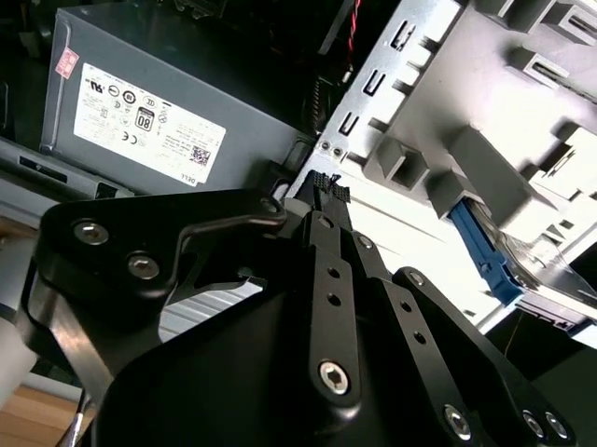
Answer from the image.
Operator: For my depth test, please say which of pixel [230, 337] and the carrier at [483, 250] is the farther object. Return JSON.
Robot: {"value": "carrier at [483, 250]"}
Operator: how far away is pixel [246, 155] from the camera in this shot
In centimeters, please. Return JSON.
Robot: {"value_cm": 20.6}
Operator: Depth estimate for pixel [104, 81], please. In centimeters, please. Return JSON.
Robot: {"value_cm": 18.8}
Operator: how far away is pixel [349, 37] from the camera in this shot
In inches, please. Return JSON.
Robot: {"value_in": 6.4}
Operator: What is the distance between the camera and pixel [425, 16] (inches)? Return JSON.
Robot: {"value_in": 5.9}
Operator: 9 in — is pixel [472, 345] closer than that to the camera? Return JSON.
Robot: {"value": true}
